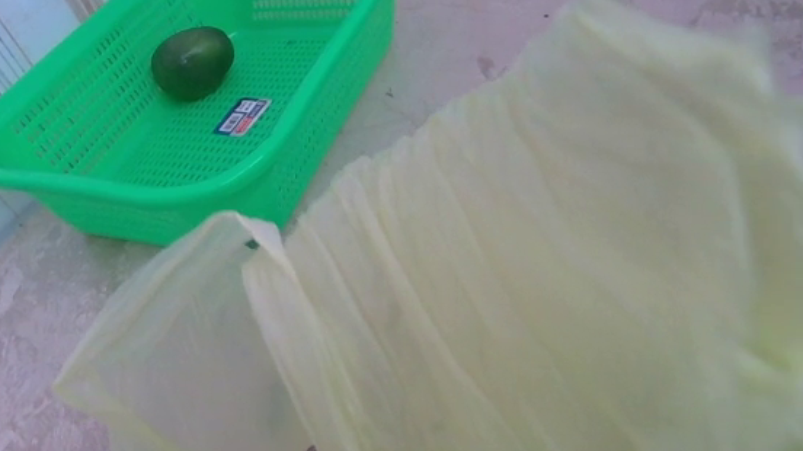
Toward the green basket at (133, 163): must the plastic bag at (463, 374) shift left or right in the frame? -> left
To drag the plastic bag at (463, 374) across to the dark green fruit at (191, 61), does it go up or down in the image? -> up
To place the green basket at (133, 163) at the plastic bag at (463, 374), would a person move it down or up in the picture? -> down
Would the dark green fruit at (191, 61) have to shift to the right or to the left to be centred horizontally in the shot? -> right
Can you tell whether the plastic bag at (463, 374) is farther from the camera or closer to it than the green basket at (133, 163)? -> closer
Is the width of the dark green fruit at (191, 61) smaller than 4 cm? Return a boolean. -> false
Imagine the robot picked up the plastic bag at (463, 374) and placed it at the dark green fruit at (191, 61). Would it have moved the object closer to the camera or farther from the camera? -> farther
